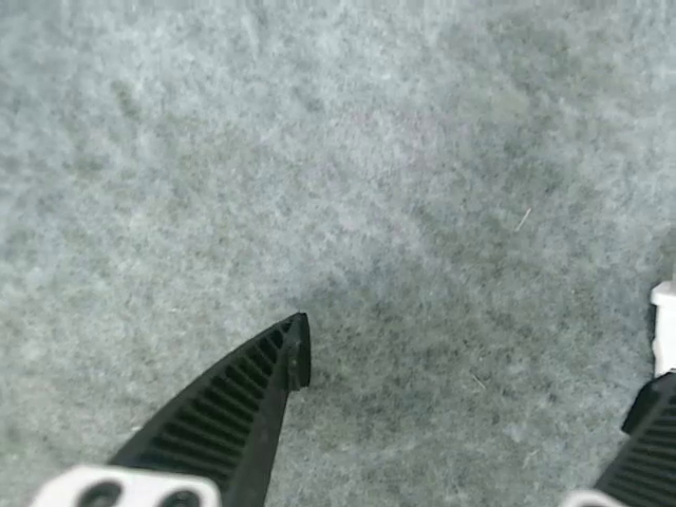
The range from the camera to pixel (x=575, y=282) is 15.2 centimetres.
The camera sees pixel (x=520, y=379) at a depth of 14.8 centimetres.
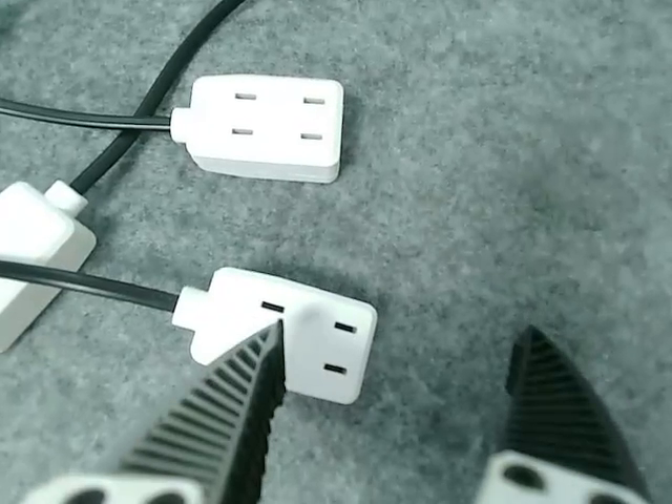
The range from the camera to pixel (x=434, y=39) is 17.7 centimetres.
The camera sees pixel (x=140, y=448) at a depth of 8.2 centimetres.
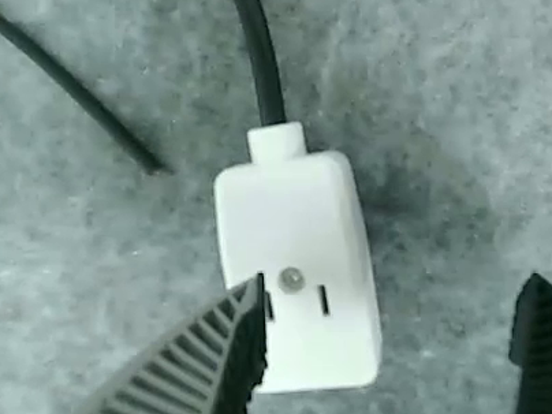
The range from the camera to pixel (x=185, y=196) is 15.2 centimetres.
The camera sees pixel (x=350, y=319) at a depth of 12.7 centimetres.
